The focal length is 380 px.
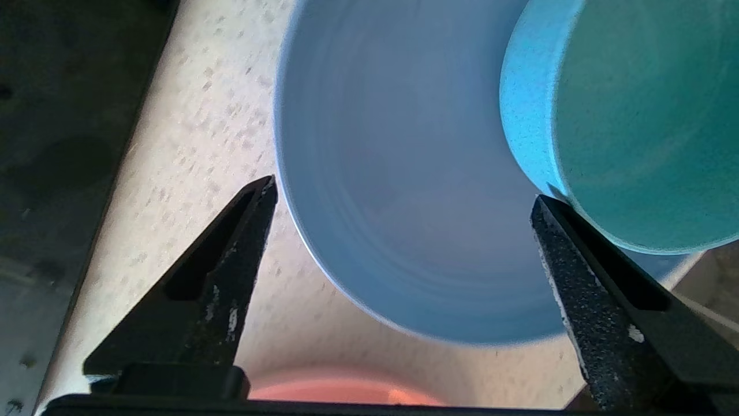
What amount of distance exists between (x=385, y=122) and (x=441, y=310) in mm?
88

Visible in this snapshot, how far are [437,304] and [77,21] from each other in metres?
0.177

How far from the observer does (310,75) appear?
0.437 feet

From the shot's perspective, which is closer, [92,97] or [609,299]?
[609,299]

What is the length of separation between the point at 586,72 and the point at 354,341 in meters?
0.160

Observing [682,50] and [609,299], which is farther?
[682,50]

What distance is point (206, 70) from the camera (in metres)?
0.138

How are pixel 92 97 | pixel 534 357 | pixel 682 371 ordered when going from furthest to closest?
pixel 534 357
pixel 92 97
pixel 682 371

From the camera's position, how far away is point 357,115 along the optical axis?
0.146m

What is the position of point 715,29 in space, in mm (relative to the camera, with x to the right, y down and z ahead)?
(141, -75, 153)

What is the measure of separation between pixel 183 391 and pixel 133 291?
12.3 cm

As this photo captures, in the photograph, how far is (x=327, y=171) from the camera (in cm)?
14.7

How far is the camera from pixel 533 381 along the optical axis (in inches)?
8.45

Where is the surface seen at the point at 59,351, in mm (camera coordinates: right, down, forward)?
(-135, 60, 161)

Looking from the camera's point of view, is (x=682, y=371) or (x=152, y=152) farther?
(x=152, y=152)

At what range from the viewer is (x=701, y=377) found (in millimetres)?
63

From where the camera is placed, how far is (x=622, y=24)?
0.151 metres

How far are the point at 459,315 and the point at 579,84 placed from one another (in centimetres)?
11.4

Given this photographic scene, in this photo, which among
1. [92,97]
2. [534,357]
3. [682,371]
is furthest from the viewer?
[534,357]

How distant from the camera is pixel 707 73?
159 mm

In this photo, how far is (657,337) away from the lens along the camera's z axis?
71 mm

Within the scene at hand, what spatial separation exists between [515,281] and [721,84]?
120 millimetres

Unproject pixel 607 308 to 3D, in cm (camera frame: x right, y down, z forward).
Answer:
(5.2, 2.1, 8.2)
